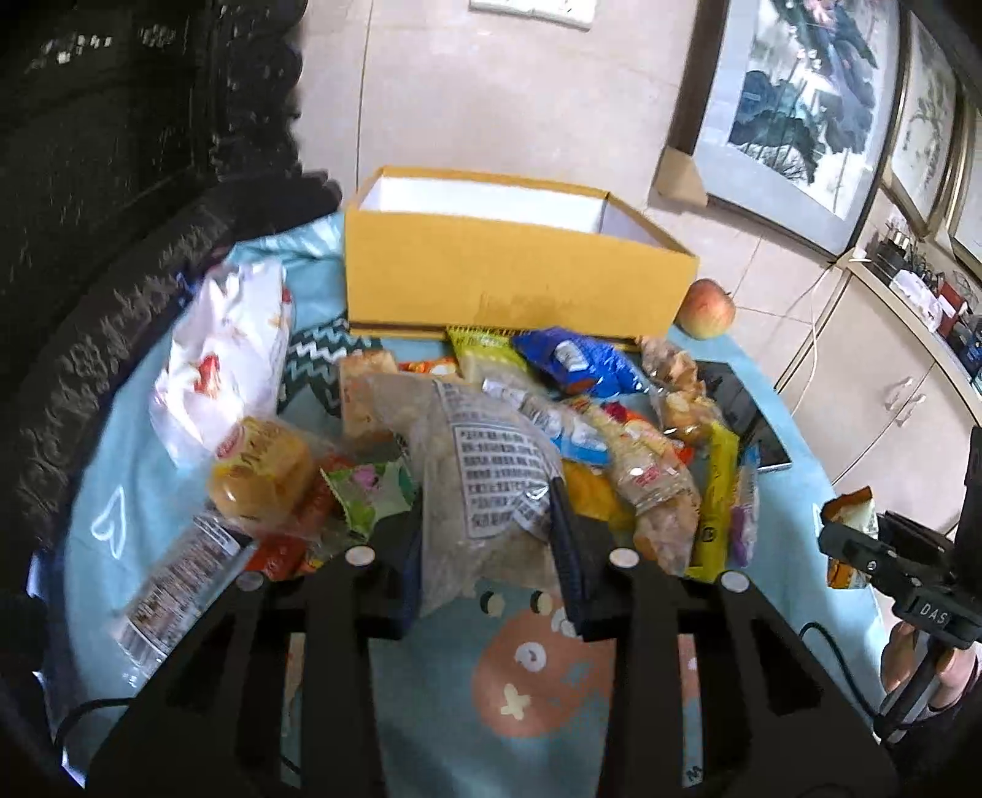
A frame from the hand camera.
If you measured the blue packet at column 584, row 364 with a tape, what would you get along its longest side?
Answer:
12.6 cm
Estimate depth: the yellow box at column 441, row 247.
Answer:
27.9 cm
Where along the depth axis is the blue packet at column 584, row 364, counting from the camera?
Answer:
28.2 cm
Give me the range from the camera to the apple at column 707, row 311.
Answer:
40.1 cm
